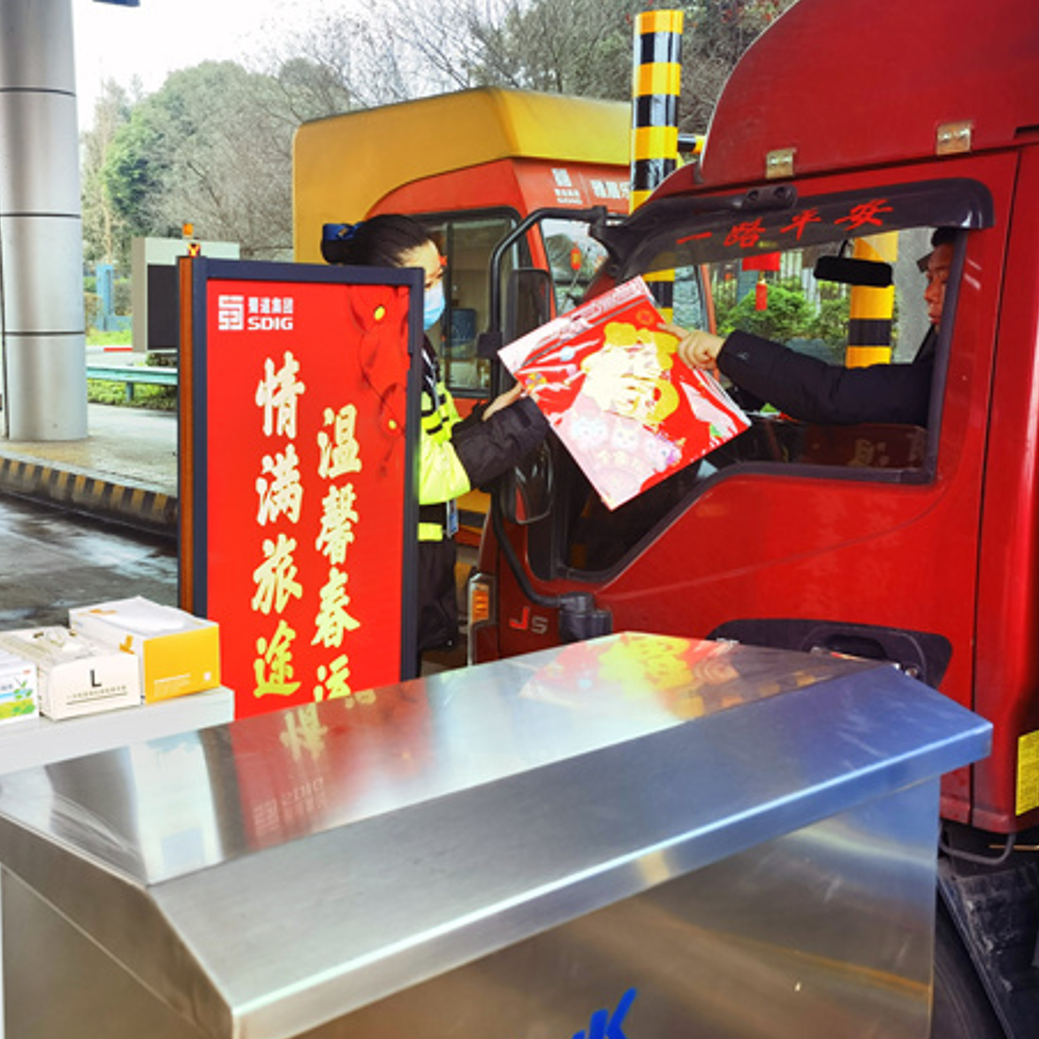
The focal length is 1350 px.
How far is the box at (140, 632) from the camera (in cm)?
200.3
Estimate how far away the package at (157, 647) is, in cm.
200.3
